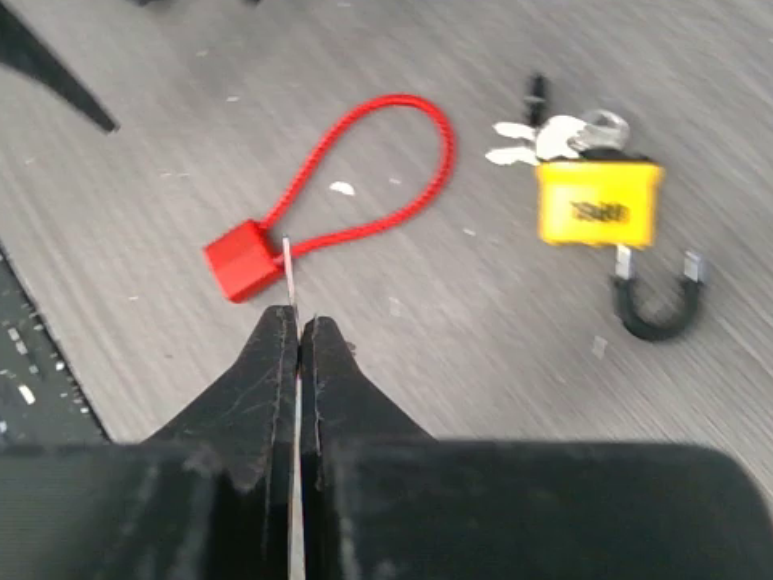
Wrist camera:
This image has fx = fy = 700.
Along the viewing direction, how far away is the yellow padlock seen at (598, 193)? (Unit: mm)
289
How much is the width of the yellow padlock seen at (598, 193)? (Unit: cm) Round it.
5
